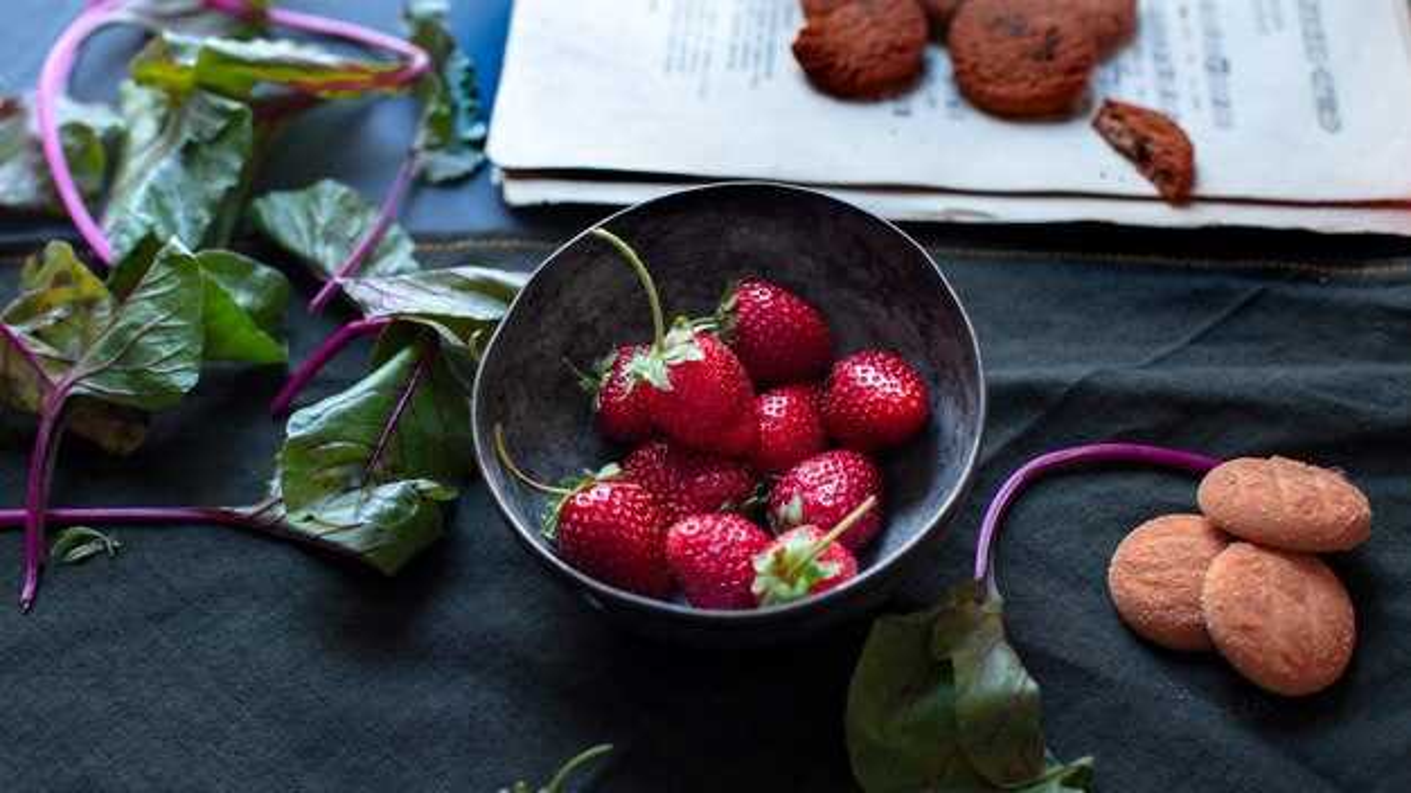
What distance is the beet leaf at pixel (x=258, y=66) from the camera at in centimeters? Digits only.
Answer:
66.9
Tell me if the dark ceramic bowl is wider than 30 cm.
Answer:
No
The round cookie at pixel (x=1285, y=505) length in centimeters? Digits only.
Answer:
4.6
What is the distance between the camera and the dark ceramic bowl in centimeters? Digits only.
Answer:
60.4
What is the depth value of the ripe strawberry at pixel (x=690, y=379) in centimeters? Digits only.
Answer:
54.7
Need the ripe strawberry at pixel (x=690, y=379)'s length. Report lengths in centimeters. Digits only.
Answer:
6.8
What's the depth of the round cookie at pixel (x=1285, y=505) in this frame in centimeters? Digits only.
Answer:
55.4
